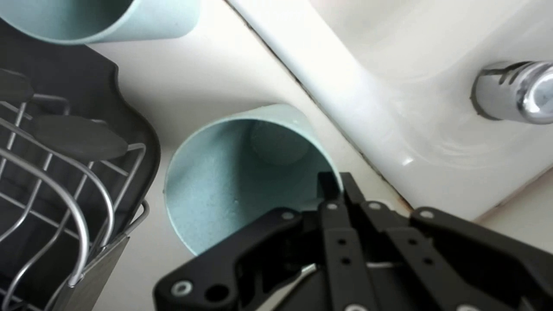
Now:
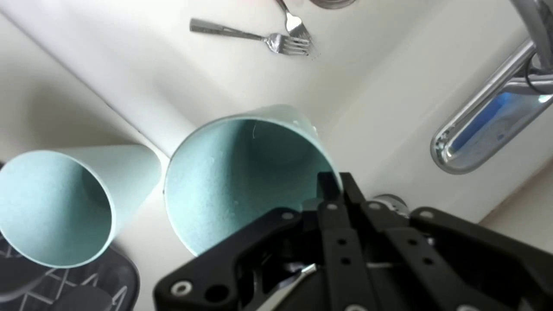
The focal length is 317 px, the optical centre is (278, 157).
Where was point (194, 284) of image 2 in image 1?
on the gripper
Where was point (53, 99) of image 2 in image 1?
out of view
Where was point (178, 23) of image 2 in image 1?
out of view
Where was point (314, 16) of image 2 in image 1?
out of view
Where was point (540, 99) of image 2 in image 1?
out of view
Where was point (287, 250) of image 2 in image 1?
on the gripper
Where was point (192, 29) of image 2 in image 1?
out of view
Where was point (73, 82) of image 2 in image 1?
out of view
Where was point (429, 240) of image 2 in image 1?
on the gripper
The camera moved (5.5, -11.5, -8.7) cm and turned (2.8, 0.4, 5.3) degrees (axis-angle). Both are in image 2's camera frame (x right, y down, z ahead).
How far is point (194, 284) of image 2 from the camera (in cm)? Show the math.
In image 1: it moves with the camera, so can't triangulate
Depth ≈ 8.6 cm
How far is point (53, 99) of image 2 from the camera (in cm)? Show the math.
In image 1: out of view, so can't triangulate
Depth ≈ 33.7 cm
